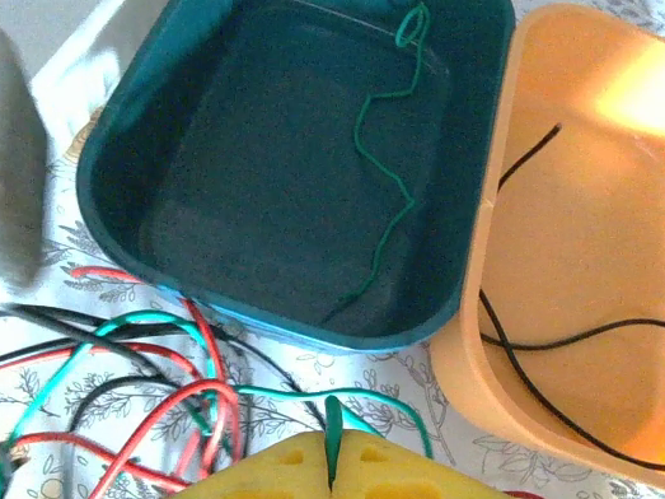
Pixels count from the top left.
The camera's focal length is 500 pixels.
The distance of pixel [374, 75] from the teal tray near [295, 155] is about 8 centimetres.
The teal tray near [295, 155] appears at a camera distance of 28 centimetres.
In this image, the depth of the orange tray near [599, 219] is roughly 31 centimetres.
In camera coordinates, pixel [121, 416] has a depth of 21 centimetres.
